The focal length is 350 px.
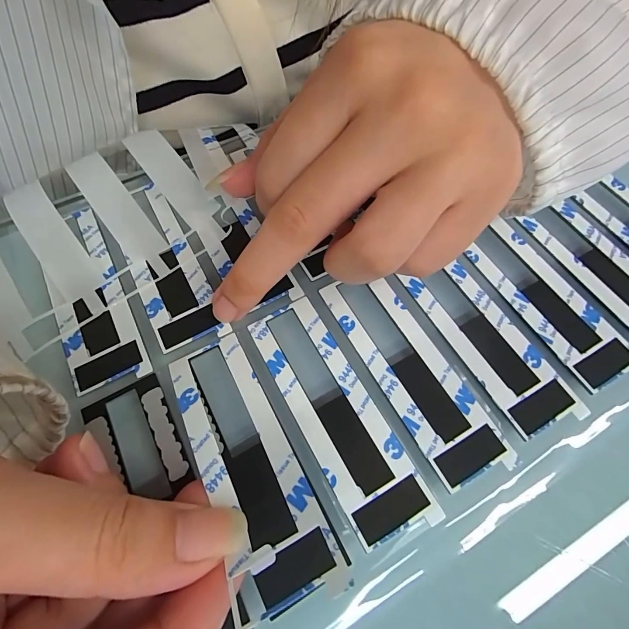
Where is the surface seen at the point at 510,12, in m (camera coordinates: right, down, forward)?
(0.059, -0.091, 0.104)

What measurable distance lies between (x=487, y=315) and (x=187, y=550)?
0.128 meters

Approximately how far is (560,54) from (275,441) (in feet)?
0.484

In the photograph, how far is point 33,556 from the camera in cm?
6.9

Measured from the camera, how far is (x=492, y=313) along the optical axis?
0.457 feet

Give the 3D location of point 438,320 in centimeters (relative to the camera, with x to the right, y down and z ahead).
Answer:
(5.0, 0.2, 13.9)

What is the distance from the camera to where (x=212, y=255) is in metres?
0.153

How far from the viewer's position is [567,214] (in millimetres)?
161

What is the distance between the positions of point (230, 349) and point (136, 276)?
55 mm

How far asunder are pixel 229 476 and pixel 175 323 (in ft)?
0.214

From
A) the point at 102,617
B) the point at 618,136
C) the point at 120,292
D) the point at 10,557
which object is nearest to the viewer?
the point at 10,557

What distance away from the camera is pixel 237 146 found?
0.598 feet

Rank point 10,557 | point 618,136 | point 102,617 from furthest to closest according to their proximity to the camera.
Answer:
point 618,136
point 102,617
point 10,557

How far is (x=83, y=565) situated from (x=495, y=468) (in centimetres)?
11.7

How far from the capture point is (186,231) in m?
0.159

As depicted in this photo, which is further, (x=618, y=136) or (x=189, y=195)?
(x=189, y=195)

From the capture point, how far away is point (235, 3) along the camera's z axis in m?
0.174

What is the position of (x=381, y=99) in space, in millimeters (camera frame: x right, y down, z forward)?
(18, -59, 95)

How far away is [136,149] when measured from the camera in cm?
16.2

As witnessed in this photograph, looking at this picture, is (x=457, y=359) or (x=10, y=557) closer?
(x=10, y=557)

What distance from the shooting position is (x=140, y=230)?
0.509 feet

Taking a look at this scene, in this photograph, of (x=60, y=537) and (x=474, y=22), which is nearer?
(x=60, y=537)
